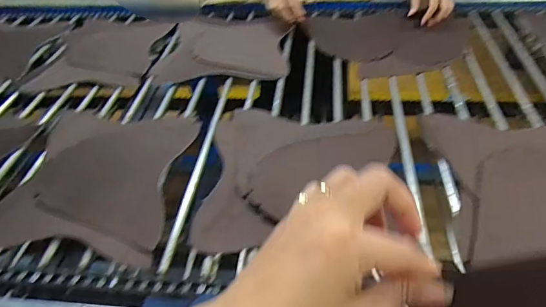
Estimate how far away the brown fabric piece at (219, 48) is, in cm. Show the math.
Endpoints: (150, 70), (289, 65)
Physical span ≈ 33.5 cm
Span in the image = √((289 − 150)² + (70 − 65)²) = 139 px
Focal length ≈ 400 px
Depth = focal length × physical span / span in the image = 400 × 33.5 / 139 = 96.4 cm
